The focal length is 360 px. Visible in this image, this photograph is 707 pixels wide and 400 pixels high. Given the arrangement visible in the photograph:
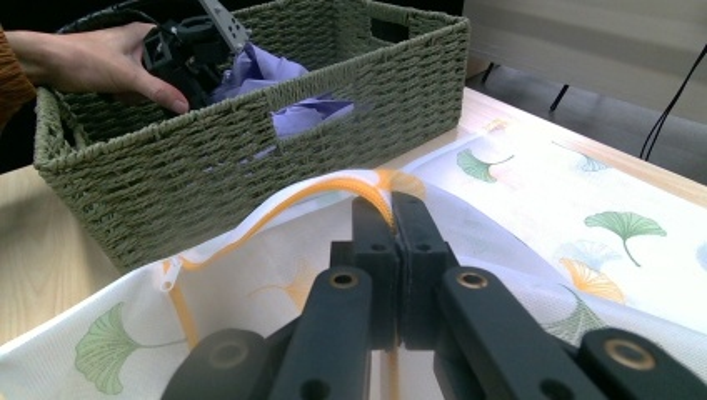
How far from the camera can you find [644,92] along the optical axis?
116.4cm

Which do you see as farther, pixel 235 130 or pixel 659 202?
pixel 659 202

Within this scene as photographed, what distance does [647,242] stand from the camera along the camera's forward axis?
0.286m

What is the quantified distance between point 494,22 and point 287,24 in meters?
1.188

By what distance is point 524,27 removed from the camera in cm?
133.8

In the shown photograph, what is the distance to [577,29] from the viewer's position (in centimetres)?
121.7

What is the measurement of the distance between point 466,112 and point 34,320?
474 millimetres

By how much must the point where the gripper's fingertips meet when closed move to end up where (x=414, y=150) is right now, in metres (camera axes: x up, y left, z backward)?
(0.061, -0.060, -0.294)

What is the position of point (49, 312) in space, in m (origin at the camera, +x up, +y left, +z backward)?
(-0.089, 0.239, -0.283)

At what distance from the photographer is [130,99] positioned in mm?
372

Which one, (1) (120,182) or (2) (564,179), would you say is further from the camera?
(2) (564,179)

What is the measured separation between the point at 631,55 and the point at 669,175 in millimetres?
1081

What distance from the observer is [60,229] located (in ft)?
1.172

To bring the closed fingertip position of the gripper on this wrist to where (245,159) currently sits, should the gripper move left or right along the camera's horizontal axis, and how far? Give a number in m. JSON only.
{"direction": "left", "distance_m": 0.095}

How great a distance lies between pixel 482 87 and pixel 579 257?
1709mm

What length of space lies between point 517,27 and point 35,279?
5.094 ft

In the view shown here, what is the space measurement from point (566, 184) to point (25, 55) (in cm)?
50.2

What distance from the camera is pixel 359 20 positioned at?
501 mm

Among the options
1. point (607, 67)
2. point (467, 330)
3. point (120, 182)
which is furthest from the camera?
point (607, 67)

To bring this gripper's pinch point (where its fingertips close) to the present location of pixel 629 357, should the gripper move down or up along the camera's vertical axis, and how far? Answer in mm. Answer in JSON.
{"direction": "down", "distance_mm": 17}

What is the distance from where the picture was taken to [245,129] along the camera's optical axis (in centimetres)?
27.9

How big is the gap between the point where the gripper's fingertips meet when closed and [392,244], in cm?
3.0

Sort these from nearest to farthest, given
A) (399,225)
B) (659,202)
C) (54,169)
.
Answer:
(399,225) → (54,169) → (659,202)

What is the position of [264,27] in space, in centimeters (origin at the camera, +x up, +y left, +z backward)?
(23.6, 12.2, -49.6)

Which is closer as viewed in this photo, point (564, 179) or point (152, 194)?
point (152, 194)

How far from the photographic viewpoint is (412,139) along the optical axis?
15.68 inches

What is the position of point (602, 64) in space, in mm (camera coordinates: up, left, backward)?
(458, -844, -1215)
